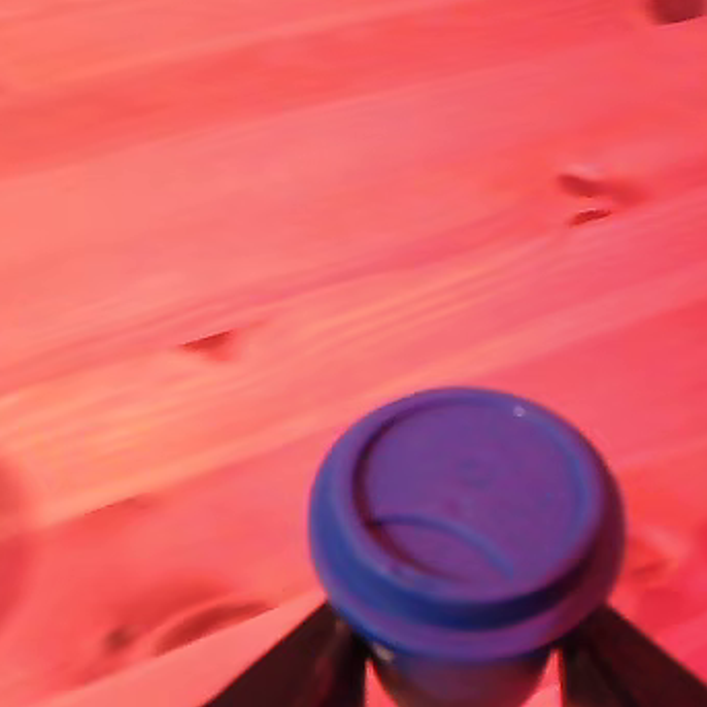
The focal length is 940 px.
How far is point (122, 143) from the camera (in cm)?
33.8
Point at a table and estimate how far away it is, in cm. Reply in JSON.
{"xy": [64, 209], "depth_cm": 31.7}
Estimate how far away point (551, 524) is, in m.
0.098
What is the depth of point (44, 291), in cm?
29.5
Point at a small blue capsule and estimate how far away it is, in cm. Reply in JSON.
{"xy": [466, 528], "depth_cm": 9.8}
